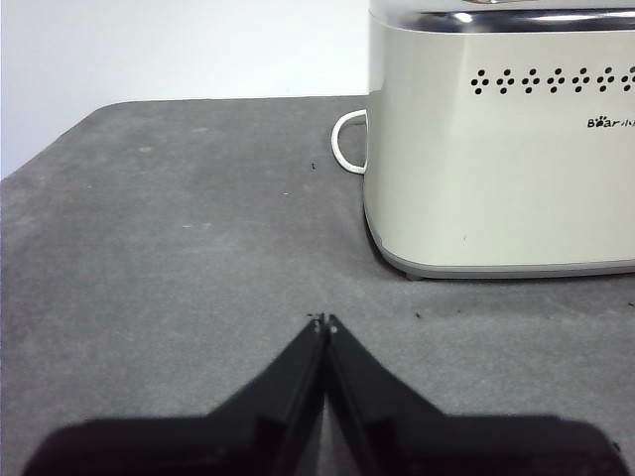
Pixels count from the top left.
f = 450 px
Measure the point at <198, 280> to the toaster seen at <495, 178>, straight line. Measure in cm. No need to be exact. 22cm
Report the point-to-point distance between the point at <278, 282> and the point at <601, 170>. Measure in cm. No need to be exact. 22cm
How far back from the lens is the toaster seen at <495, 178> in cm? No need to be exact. 27cm
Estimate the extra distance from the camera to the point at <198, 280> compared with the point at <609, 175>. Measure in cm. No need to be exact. 7cm
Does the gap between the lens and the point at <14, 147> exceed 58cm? Yes
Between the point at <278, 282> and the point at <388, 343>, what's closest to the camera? The point at <388, 343>
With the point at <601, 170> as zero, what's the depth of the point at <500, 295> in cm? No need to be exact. 5cm
